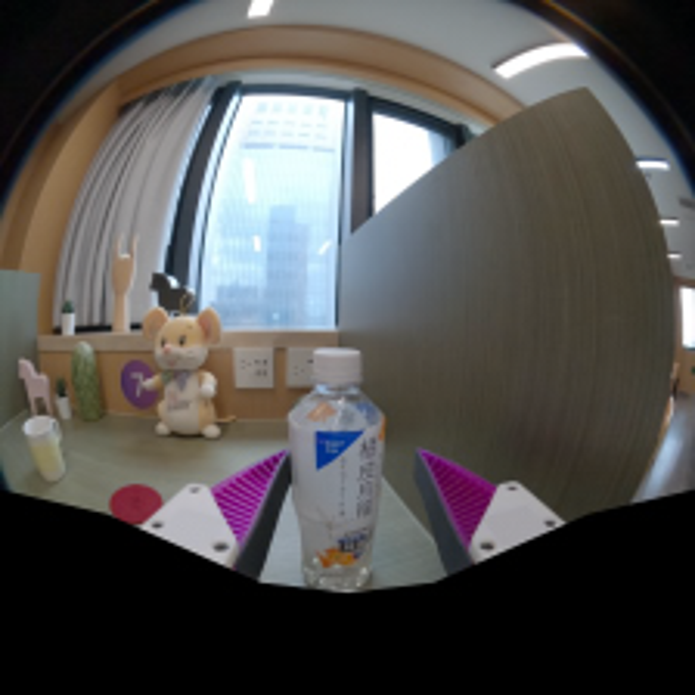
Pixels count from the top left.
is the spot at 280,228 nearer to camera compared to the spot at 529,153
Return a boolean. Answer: false
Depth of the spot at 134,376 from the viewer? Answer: Its depth is about 19 inches.
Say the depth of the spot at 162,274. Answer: About 22 inches.
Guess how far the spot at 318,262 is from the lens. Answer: About 49 inches.
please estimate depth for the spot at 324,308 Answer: 51 inches, roughly.
